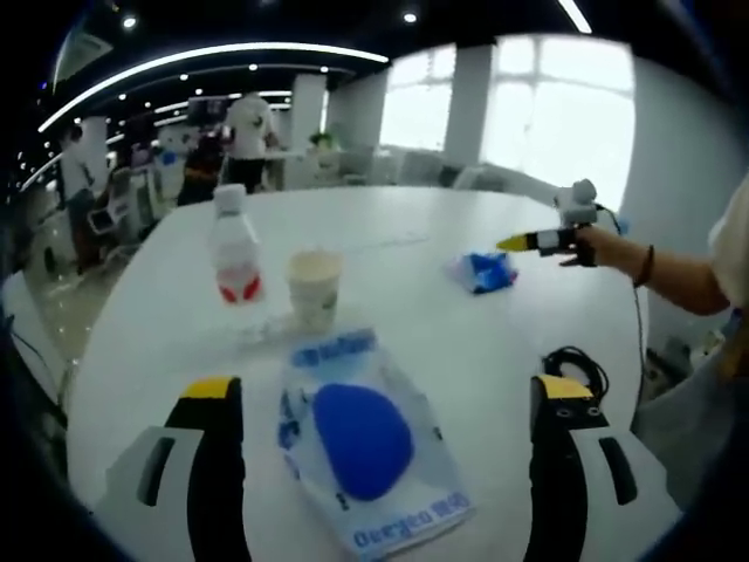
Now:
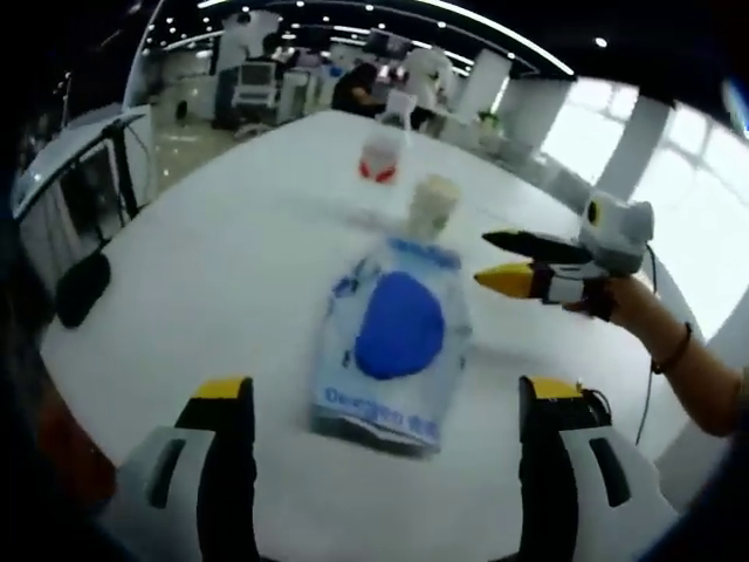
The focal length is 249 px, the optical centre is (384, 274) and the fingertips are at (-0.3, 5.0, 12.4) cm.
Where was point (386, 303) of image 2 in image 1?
[336, 425]
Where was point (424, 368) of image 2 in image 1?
[410, 460]
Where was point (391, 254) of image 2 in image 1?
[307, 373]
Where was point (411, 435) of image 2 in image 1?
[444, 520]
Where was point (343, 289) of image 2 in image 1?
[288, 437]
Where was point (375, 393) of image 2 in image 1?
[392, 511]
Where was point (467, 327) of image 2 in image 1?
[419, 395]
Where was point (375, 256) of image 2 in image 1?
[293, 385]
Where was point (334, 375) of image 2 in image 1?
[346, 521]
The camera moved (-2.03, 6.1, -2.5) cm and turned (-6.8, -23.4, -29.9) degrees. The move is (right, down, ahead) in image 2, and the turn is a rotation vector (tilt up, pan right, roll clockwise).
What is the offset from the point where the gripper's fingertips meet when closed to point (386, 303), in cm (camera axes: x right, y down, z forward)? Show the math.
Match in image 1: (336, 425)
Lens distortion: too large to triangulate
Depth by eye ≈ 22.4 cm
Right of the camera = (x - centre x) * depth / focal length = (386 - 384) * 22.4 / 249 = 0.2 cm
Down from the camera = (y - centre y) * depth / focal length = (303 - 274) * 22.4 / 249 = 2.6 cm
Offset = (right, down, depth) - fingertips = (0.2, 2.6, 22.4) - (-0.3, 5.0, 12.4) = (0.5, -2.4, 10.0) cm
If I closed now, would that point be between the fingertips? no
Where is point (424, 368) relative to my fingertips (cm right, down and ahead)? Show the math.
Match in image 1: (410, 460)
Lens distortion: too large to triangulate
Depth by eye ≈ 19.5 cm
Right of the camera ≈ 3.3 cm
Down from the camera ≈ 7.8 cm
Offset = (right, down, depth) - fingertips = (3.3, 7.8, 19.5) - (-0.3, 5.0, 12.4) = (3.6, 2.8, 7.1) cm
If I closed now, would that point be between the fingertips? no
